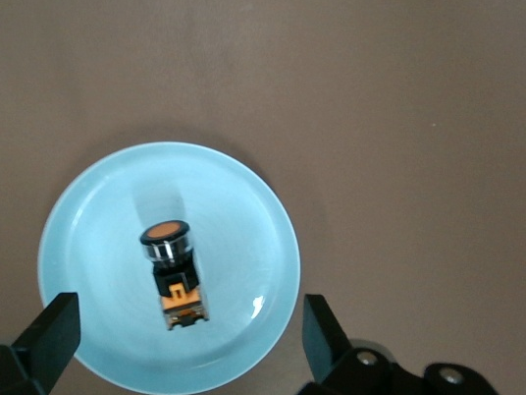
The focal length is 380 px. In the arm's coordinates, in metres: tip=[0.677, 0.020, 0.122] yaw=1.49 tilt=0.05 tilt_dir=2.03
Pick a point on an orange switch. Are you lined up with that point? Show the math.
Orange switch: at (171, 270)
Where the gripper would land: (193, 254)
Error right in the picture ~ -0.015 m
Error up in the picture ~ -0.009 m
Picture right, in the arm's axes = (cos(yaw), sin(yaw)) = (cos(1.49), sin(1.49)) = (0.081, 0.997)
Picture up, in the arm's axes = (-sin(yaw), cos(yaw)) = (-0.997, 0.081)
Move = error right * picture right + error up * picture up = -0.015 * (0.081, 0.997) + (-0.009) * (-0.997, 0.081) = (0.008, -0.016) m
New position = tip + move = (0.677, 0.020) + (0.008, -0.016) = (0.685, 0.004) m
Length of the move = sqrt(0.008**2 + (-0.016)**2) = 0.018 m
Lined up (within 0.02 m)? 0.018 < 0.02, so yes
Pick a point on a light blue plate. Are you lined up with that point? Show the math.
Light blue plate: at (94, 246)
Where the gripper would land: (193, 254)
Error right in the picture ~ -0.073 m
Error up in the picture ~ 0.001 m
Picture right, in the arm's axes = (cos(yaw), sin(yaw)) = (cos(1.49), sin(1.49)) = (0.081, 0.997)
Picture up, in the arm's axes = (-sin(yaw), cos(yaw)) = (-0.997, 0.081)
Move = error right * picture right + error up * picture up = -0.073 * (0.081, 0.997) + 0.001 * (-0.997, 0.081) = (-0.007, -0.073) m
New position = tip + move = (0.677, 0.020) + (-0.007, -0.073) = (0.670, -0.053) m
Length of the move = sqrt((-0.007)**2 + (-0.073)**2) = 0.073 m
Lined up (within 0.02 m)? 0.073 >= 0.02, so no
